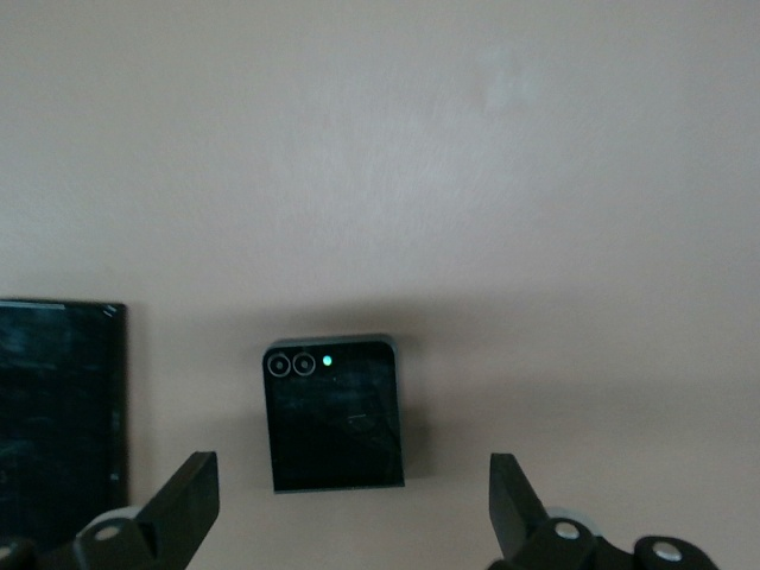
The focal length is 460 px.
- range to the small black phone (metres): 0.24
- the long slab lateral offset (metres): left 0.17
- camera depth of the long slab (metres): 0.25
- the small black phone side relative to gripper (left/right): left
